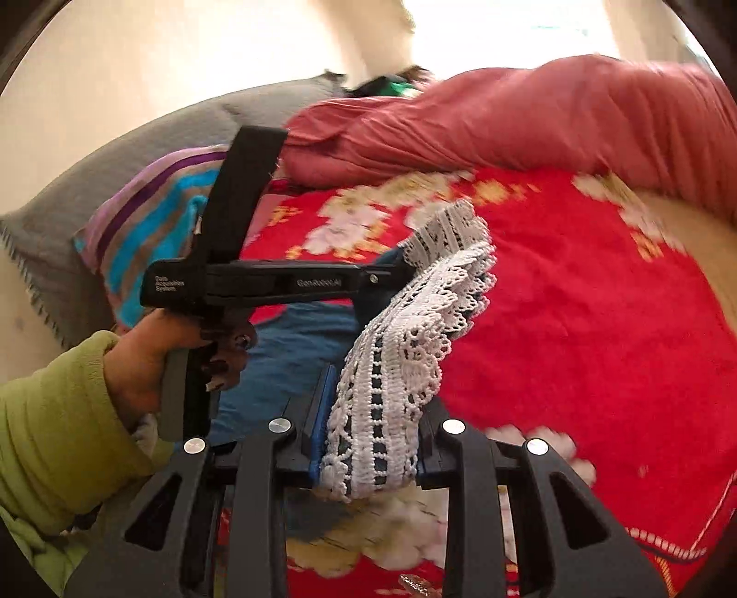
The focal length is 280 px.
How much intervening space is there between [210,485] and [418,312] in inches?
3.92

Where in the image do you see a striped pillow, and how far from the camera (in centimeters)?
[152,217], 54.2 centimeters

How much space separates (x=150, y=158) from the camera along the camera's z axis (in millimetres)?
706

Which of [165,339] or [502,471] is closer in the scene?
[502,471]

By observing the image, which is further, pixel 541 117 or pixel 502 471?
pixel 541 117

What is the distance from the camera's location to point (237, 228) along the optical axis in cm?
13.4

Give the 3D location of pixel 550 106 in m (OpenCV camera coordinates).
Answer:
(0.376, -0.401, 0.378)

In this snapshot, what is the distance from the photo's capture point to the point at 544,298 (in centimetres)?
23.3

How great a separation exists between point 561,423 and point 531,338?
3.25 inches

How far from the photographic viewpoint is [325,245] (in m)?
0.48

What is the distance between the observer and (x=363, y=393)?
3.58 inches

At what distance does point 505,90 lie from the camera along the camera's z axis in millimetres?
433

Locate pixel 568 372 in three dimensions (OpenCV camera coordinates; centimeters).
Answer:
(15.2, 5.2, 16.8)

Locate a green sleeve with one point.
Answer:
[60, 423]

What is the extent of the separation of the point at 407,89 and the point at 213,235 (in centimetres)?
202.1

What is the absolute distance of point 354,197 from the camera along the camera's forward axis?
633 millimetres

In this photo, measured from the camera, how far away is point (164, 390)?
137mm

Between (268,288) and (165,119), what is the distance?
125.0cm

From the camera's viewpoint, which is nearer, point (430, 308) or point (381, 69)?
point (430, 308)
